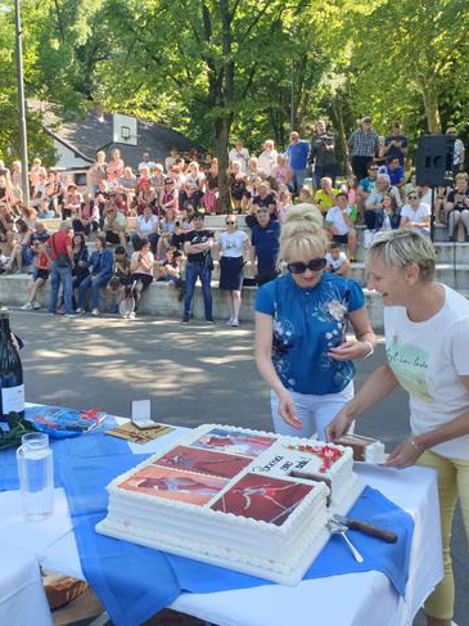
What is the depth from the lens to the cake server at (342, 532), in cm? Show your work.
Edges: (329, 520), (363, 560)
True size parallel to the image plane ≈ 14.7 cm
Size in the image = √((363 − 329)² + (560 − 520)²) = 52 px
Focal length ≈ 620 px
Distance from the camera = focal length × true size ÷ size in the image = 620 × 14.7 ÷ 52 = 175.3 cm
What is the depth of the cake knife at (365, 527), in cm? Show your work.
Edges: (333, 517), (398, 540)
True size parallel to the image plane ≈ 19.2 cm
Size in the image = √((398 − 333)² + (540 − 517)²) = 69 px
Distance from the camera = focal length × true size ÷ size in the image = 620 × 19.2 ÷ 69 = 172.5 cm
